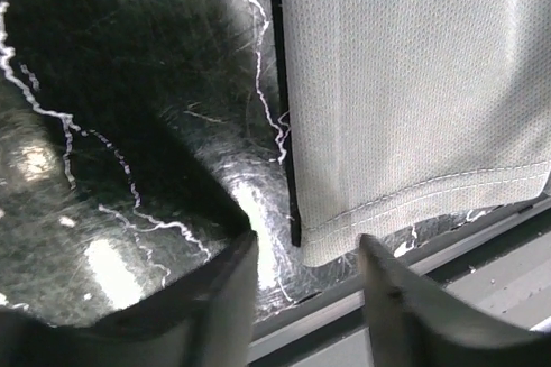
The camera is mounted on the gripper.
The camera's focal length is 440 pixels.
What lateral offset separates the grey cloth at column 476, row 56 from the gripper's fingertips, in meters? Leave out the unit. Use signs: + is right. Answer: 0.055
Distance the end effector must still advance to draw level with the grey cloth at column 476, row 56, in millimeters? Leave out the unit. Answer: 42
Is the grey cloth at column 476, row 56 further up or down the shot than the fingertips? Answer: up
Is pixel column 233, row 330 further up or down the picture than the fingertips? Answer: down
